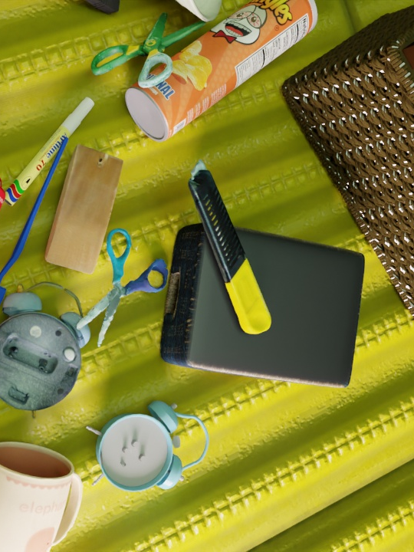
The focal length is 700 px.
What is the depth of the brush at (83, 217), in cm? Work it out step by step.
Edge pixels: (99, 151), (67, 268)
Actual size parallel to the image plane ≈ 11.8 cm
Size in pixels = √((99 − 67)² + (268 − 151)²) = 121 px
Distance from the camera = focal length × actual size / size in pixels = 700 × 11.8 / 121 = 68.3 cm
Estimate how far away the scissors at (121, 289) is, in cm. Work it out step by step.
Edge pixels: (164, 261), (97, 344)
Actual size parallel to the image plane ≈ 10.5 cm
Size in pixels = √((164 − 97)² + (344 − 261)²) = 107 px
Distance from the camera = focal length × actual size / size in pixels = 700 × 10.5 / 107 = 68.7 cm
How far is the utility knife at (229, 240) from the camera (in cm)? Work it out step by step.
Edge pixels: (196, 163), (260, 334)
Actual size parallel to the image plane ≈ 16.9 cm
Size in pixels = √((260 − 196)² + (334 − 163)²) = 183 px
Distance from the camera = focal length × actual size / size in pixels = 700 × 16.9 / 183 = 64.6 cm
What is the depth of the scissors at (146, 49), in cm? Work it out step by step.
Edge pixels: (91, 70), (204, 22)
Actual size parallel to the image plane ≈ 12.1 cm
Size in pixels = √((204 − 91)² + (70 − 22)²) = 123 px
Distance from the camera = focal length × actual size / size in pixels = 700 × 12.1 / 123 = 68.9 cm
